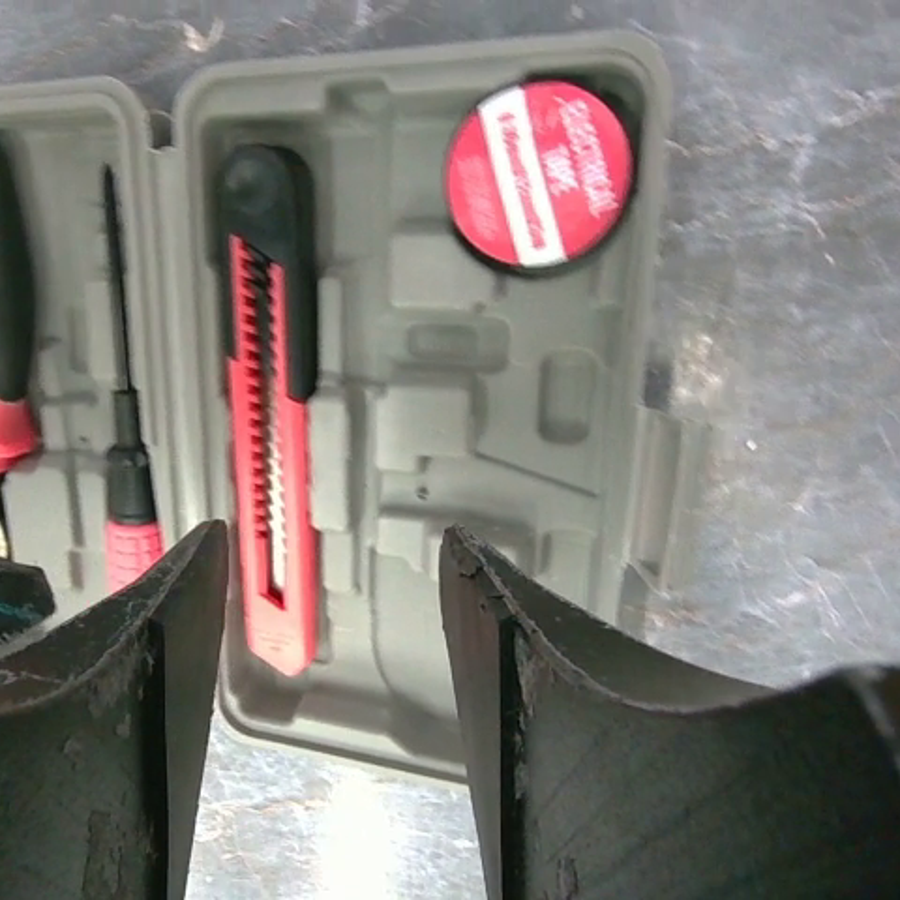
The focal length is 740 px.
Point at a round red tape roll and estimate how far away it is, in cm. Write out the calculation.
Location: (539, 173)
Edge pixels: (539, 81), (539, 269)
Apparent span = 269 - 81 = 188 px
Physical span ~ 4.2 cm
Distance = focal length * physical span / apparent span = 740 * 4.2 / 188 = 16.5 cm
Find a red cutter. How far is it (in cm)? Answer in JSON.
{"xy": [267, 432], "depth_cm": 21.5}
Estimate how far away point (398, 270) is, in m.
0.20
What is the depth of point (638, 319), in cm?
18.0
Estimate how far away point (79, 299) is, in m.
0.24
